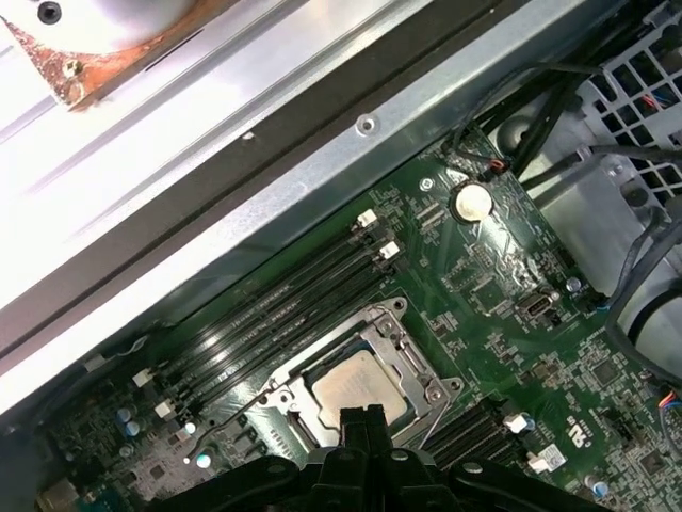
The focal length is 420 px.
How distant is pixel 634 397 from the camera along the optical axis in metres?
0.238

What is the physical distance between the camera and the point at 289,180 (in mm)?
90

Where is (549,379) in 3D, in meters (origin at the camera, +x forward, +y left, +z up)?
(0.238, -0.120, -0.067)

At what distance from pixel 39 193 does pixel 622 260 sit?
36.1 centimetres

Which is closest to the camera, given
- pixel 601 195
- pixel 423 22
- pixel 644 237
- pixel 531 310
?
pixel 423 22

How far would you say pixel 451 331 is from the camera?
9.41 inches

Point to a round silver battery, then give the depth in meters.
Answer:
[469,202], 0.234 meters

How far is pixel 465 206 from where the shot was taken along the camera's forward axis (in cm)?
23.4

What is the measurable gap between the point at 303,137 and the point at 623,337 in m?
0.228

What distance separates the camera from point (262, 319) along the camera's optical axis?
23.8 centimetres

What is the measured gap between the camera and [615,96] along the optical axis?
22.4cm

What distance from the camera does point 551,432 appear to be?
23.8 centimetres

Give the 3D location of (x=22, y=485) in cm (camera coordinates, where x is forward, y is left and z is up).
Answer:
(18.6, 14.1, -10.0)

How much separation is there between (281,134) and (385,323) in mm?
161

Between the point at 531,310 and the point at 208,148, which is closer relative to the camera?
the point at 531,310

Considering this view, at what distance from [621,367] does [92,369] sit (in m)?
0.280

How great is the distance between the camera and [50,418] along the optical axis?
0.239m

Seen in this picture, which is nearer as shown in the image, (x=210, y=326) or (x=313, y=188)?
(x=313, y=188)
